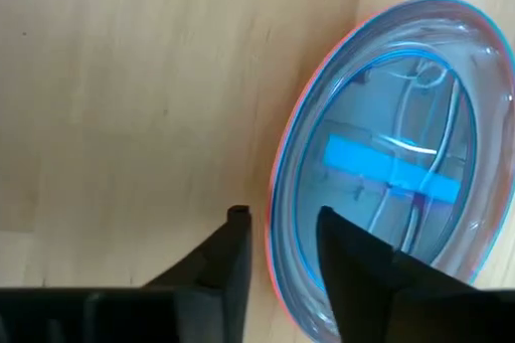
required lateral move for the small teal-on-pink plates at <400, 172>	right
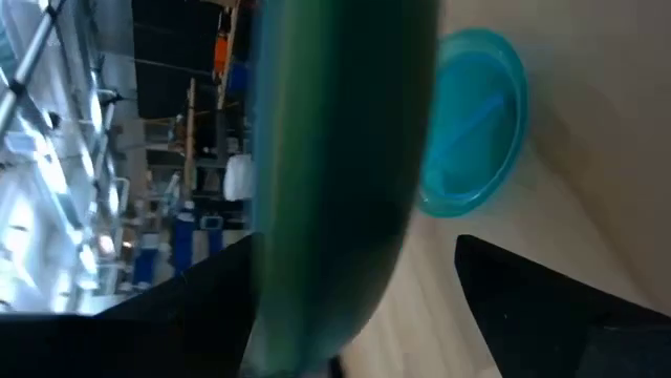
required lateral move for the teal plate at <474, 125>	right
